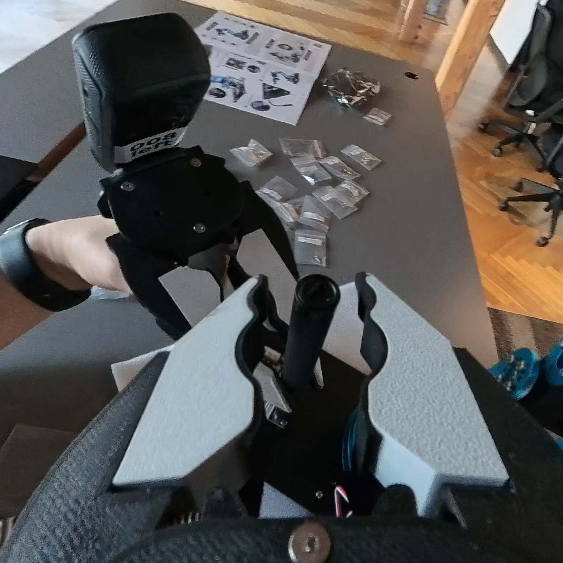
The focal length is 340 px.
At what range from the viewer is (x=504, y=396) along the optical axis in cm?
7.2

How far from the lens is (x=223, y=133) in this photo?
23.28 inches

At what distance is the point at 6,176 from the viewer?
0.465 metres

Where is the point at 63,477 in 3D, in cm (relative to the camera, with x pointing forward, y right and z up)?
(6.5, -4.0, -3.7)

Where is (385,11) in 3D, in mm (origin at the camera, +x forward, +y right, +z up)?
(4746, 1443, 3566)

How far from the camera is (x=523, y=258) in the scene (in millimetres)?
2090

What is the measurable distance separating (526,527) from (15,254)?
296mm

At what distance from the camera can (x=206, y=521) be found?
5.2 cm

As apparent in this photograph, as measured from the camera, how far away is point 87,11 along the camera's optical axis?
3.178 meters

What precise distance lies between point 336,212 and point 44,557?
484 mm

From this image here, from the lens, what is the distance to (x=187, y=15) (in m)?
0.874

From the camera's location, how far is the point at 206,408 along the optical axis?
7.7 centimetres

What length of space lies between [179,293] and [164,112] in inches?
3.33

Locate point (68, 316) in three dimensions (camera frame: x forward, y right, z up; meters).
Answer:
(0.353, -0.201, -0.036)

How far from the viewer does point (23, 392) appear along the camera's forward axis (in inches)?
11.99

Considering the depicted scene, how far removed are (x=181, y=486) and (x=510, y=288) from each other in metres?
2.315
